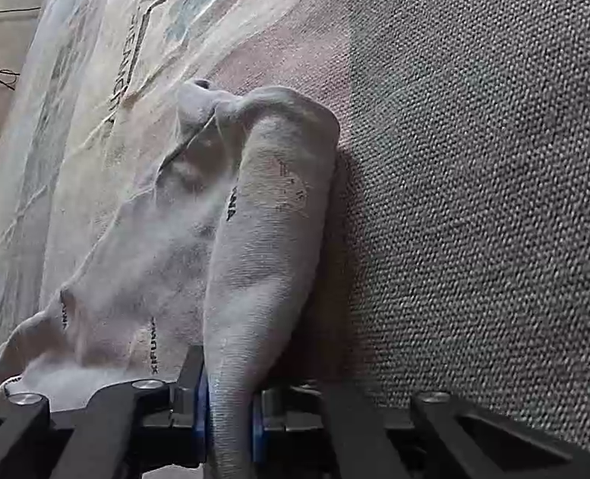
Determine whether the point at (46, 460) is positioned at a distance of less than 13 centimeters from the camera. Yes.
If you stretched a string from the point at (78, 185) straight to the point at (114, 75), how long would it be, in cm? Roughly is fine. Roughly 9 centimeters.
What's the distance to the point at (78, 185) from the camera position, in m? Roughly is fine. Roughly 0.39 meters.
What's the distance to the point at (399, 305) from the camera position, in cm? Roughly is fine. Roughly 12 centimeters.
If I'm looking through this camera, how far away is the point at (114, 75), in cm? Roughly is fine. Roughly 39 centimeters.
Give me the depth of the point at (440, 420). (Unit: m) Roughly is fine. Roughly 0.08 meters.
